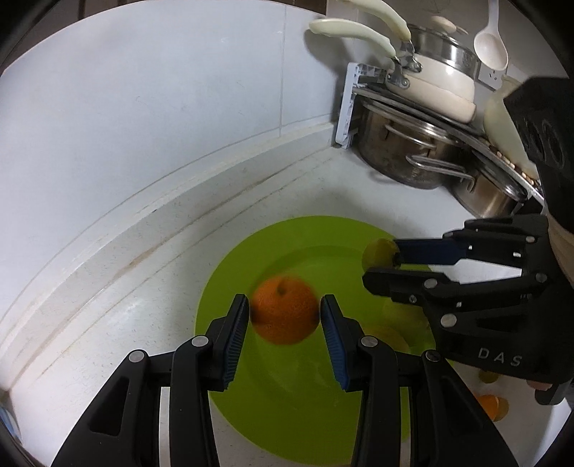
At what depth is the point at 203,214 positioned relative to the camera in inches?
9.66

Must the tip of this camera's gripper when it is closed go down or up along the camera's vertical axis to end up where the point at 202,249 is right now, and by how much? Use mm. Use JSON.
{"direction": "up", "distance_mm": 29}

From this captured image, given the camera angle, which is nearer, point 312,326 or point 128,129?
point 312,326

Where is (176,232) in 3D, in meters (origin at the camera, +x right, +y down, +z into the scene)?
(-0.121, -0.012, 0.226)

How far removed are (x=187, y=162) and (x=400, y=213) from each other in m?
0.272

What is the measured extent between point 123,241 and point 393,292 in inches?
9.00

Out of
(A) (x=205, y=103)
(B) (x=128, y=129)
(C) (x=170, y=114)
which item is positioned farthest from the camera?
(A) (x=205, y=103)

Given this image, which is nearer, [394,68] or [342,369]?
[342,369]

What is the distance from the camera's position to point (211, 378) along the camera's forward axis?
0.202 feet

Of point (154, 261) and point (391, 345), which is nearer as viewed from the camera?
point (391, 345)

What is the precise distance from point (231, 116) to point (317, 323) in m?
0.223

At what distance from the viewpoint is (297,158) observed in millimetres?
325

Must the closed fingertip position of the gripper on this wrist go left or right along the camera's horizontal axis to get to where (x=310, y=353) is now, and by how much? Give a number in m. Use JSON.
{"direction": "right", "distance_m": 0.019}

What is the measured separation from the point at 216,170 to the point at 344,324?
0.691 ft

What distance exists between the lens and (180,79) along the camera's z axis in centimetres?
14.1

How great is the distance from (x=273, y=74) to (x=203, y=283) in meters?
0.250

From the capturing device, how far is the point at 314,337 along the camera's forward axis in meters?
0.160

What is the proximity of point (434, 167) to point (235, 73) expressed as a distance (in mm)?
269

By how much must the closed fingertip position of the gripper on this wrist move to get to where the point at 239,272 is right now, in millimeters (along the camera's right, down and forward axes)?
(-38, -11, 50)

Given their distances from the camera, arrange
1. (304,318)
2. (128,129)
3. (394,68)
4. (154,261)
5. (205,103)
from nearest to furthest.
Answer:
(304,318) → (128,129) → (205,103) → (154,261) → (394,68)

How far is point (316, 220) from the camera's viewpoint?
0.723 ft

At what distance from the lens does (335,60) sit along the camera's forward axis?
0.260 m

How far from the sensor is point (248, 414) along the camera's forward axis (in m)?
0.110

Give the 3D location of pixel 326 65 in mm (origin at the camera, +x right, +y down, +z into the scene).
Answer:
(65, -278, 258)

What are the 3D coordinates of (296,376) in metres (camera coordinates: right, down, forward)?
(0.008, 0.096, 0.139)

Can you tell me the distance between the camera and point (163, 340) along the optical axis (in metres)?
0.153

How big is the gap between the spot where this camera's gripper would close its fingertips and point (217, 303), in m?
0.060
